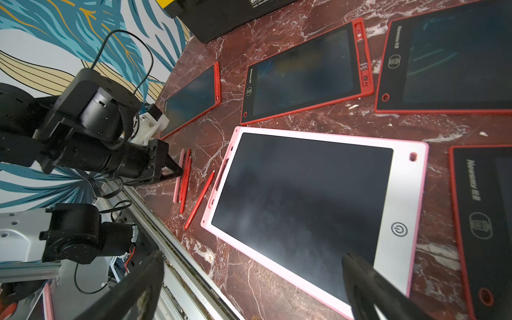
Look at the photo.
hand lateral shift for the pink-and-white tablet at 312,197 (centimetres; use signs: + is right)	7.9
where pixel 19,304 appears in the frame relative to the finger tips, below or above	below
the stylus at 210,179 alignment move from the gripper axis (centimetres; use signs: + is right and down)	[-8.2, 10.5]
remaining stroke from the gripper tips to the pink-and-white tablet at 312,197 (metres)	0.131
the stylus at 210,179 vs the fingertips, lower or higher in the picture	higher
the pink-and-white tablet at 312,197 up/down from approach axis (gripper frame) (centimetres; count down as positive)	6.4
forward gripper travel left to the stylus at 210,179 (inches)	9.2
